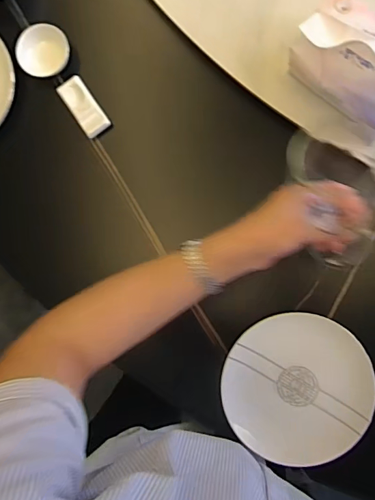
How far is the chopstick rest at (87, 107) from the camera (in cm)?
59.7
